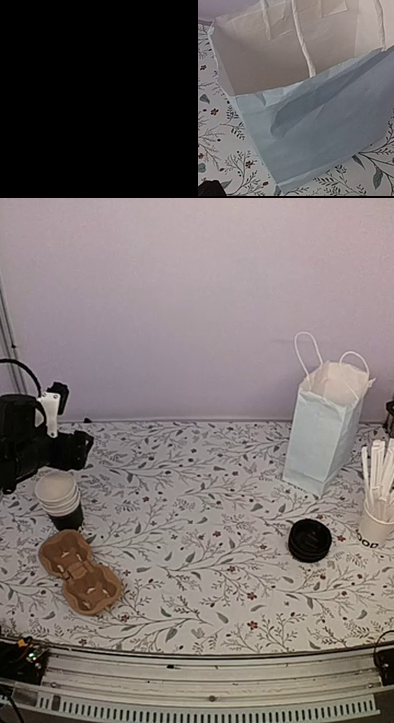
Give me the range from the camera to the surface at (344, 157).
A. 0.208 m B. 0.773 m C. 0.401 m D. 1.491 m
C.
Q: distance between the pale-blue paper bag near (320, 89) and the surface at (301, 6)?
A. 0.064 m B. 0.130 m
B.
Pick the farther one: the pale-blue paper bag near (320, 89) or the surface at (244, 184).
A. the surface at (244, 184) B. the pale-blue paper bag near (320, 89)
A.
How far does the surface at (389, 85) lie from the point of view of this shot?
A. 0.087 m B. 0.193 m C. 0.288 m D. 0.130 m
C.
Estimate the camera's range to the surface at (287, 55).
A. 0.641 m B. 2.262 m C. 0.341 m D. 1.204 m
C.
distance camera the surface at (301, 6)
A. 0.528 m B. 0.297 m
B.
